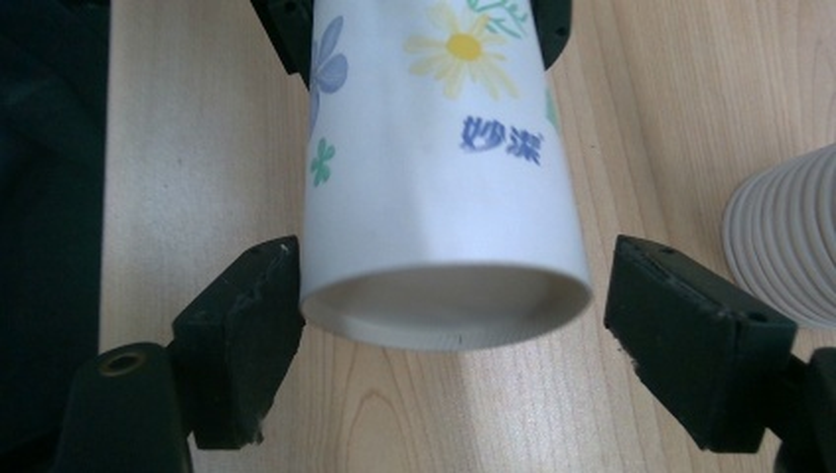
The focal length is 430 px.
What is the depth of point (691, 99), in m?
0.199
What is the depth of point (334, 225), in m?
0.078
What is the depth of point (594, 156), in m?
0.189
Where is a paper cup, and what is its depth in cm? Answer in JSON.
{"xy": [444, 261], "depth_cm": 6.8}
